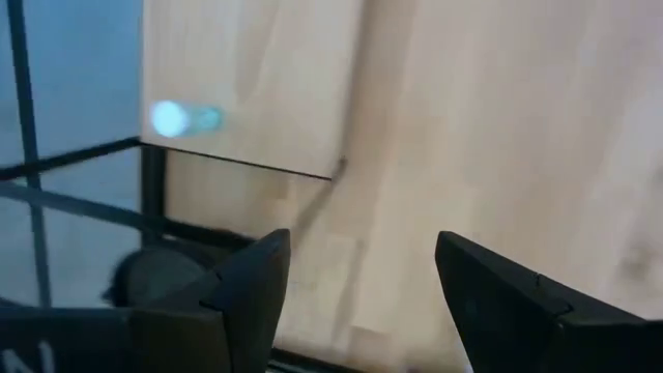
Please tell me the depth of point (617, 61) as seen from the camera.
About 278 mm.
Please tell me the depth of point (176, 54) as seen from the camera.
About 295 mm.
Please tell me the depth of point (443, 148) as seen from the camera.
About 319 mm.
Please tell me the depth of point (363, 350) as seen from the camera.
About 386 mm.
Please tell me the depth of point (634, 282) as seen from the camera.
About 315 mm.
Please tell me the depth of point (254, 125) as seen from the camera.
About 299 mm.
